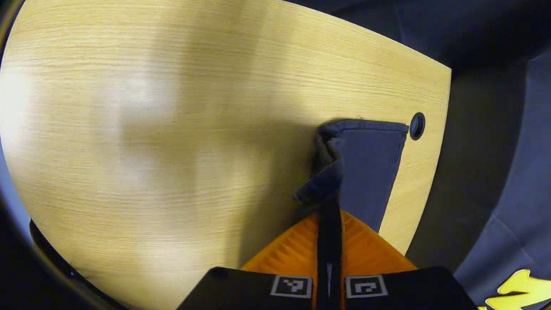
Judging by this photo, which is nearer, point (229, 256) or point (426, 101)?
point (229, 256)

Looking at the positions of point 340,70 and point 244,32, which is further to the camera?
point 340,70

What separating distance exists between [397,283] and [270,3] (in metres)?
0.258

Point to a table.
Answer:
(94, 95)

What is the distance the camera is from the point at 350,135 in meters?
0.271

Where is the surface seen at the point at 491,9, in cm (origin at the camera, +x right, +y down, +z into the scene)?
(39.1, -30.5, 19.2)

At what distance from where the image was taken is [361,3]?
1.302ft

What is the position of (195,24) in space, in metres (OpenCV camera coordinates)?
(-0.081, -0.124, 0.166)

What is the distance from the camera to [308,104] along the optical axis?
24.4 cm

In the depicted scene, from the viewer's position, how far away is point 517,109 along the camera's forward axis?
22.1cm

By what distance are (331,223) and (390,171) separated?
26.1cm

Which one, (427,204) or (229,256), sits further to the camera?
(427,204)

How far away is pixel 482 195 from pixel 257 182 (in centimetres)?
42.8

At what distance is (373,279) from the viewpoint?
6.8cm

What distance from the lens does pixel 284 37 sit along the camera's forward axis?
0.665 feet

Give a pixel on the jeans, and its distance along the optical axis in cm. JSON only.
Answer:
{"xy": [365, 167], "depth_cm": 30.6}

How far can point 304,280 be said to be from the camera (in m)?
0.075

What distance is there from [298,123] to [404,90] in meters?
0.198

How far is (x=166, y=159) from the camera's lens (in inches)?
7.99
